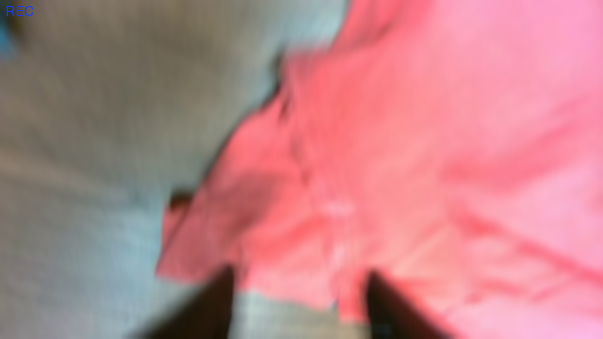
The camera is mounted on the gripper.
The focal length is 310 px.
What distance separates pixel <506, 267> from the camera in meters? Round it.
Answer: roughly 0.25 m
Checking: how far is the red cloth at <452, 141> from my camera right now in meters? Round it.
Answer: roughly 0.21 m
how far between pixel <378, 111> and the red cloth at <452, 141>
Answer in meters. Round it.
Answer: roughly 0.06 m
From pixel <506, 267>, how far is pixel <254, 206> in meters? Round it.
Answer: roughly 0.21 m
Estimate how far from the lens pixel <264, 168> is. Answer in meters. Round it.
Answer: roughly 0.19 m
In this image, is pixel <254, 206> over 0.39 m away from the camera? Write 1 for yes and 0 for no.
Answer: 0
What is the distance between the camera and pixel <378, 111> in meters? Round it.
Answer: roughly 0.19 m
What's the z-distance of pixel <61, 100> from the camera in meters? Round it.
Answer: roughly 0.16 m
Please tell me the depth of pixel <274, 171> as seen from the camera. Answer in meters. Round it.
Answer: roughly 0.19 m
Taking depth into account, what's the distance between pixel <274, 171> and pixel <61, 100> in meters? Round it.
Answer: roughly 0.12 m
